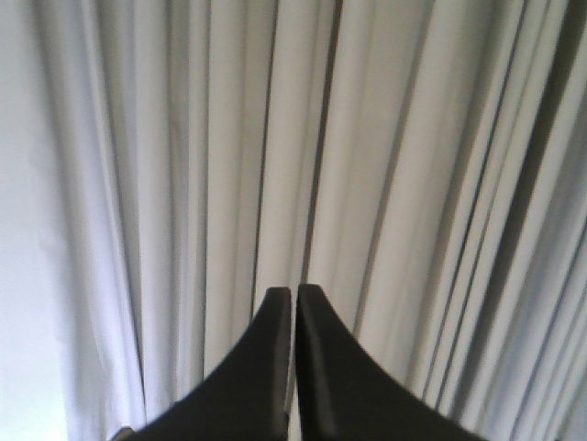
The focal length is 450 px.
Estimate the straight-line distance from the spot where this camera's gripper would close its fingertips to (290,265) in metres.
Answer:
0.857

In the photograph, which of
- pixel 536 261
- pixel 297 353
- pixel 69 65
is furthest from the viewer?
pixel 536 261

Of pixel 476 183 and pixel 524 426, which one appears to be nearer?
pixel 476 183

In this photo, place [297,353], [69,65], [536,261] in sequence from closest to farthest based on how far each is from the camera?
[297,353], [69,65], [536,261]

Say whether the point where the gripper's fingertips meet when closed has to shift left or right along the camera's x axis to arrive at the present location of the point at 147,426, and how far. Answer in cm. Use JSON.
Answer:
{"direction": "left", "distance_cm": 2.0}

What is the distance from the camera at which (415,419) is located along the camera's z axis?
6.4 cm

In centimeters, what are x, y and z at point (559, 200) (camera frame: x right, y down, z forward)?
(52.0, -0.8, 90.7)

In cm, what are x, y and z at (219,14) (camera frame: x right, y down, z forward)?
(-12.4, -31.0, 74.4)

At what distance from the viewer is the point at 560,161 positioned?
86.5 centimetres

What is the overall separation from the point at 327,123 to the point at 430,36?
22.8 cm

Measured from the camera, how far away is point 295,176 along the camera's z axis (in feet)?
2.899

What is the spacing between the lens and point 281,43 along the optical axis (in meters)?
0.781

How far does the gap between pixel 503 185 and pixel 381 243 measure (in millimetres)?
255

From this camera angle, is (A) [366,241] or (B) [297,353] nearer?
(B) [297,353]

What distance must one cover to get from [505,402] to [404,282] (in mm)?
408

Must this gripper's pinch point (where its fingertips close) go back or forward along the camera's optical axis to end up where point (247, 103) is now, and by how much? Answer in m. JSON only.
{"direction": "forward", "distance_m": 0.716}

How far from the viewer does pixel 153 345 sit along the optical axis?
1.008 meters

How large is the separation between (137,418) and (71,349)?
31.0 centimetres

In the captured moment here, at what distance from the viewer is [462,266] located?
0.926 metres

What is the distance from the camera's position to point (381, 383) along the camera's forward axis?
2.93 inches

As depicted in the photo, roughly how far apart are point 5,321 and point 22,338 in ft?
0.144

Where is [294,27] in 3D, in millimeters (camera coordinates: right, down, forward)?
(-2, -302, 779)

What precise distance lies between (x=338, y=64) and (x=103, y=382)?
0.842m

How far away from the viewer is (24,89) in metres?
0.725

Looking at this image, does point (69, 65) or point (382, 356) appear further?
point (382, 356)

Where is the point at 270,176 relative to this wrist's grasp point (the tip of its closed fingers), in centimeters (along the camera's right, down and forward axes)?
(-4.9, -8.3, 74.8)

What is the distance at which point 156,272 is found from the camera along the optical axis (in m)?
0.942
